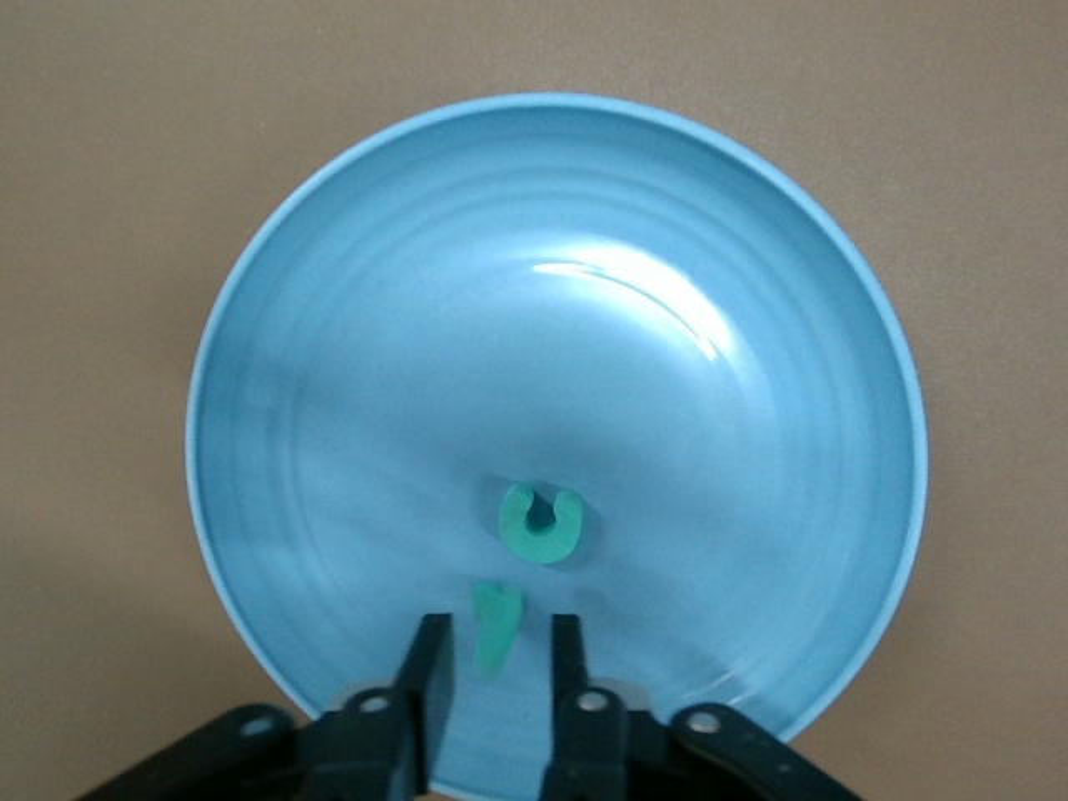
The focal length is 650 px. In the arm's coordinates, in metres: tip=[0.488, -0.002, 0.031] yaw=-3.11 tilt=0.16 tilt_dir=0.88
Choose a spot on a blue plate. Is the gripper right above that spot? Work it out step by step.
Blue plate: at (549, 301)
Where the gripper would land: (518, 585)
Offset right in the picture ≈ 0.011 m
Offset up in the picture ≈ 0.087 m
Picture right, in the arm's axes = (cos(yaw), sin(yaw)) = (cos(-3.11), sin(-3.11)) = (-1.000, -0.032)
Picture up, in the arm's axes = (-sin(yaw), cos(yaw)) = (0.032, -1.000)
Move = offset right · picture right + offset up · picture up = 0.011 · (-1.000, -0.032) + 0.087 · (0.032, -1.000) = (-0.008, -0.087) m
New position = tip + move = (0.488, -0.002) + (-0.008, -0.087) = (0.480, -0.089) m
Distance to move = √((-0.008)² + (-0.087)²) = 0.087 m
Lined up (within 0.02 m)? 0.087 ≥ 0.02, so no
